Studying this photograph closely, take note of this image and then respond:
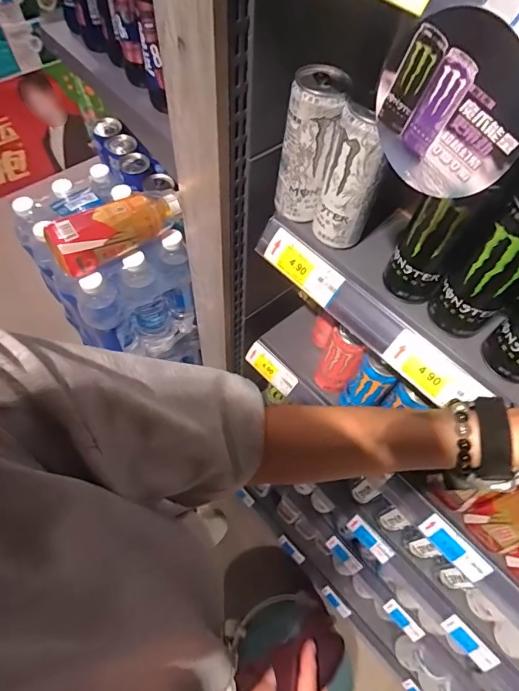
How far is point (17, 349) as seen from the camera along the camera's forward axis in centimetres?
24.4

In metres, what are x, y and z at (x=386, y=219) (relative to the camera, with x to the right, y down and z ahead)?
(0.157, -0.157, 0.512)

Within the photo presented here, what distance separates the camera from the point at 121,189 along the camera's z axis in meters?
0.730

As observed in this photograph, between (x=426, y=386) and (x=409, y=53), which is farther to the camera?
(x=426, y=386)

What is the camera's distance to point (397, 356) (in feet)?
1.425

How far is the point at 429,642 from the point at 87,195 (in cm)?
122.7

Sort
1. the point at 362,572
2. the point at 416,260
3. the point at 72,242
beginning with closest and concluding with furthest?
the point at 416,260
the point at 72,242
the point at 362,572

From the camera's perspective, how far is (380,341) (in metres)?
0.448

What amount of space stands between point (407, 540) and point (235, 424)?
2.102ft

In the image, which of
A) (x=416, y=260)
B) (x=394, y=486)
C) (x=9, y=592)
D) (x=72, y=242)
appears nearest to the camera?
(x=9, y=592)

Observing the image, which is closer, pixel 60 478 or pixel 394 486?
pixel 60 478

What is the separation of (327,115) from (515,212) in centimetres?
18.9

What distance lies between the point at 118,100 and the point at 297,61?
1.263 feet

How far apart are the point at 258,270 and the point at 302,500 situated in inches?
29.65

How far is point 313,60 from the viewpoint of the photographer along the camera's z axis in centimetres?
40.5

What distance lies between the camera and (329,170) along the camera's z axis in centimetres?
41.9

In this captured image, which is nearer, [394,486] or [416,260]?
[416,260]

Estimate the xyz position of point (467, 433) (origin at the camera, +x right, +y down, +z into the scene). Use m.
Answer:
(0.149, 0.063, 0.297)

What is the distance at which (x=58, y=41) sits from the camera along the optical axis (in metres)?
0.765

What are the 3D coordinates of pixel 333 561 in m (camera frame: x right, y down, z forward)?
(0.232, 0.676, 1.293)

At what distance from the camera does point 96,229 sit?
578mm

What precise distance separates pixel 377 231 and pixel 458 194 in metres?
0.235

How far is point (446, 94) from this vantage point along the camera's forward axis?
0.797ft
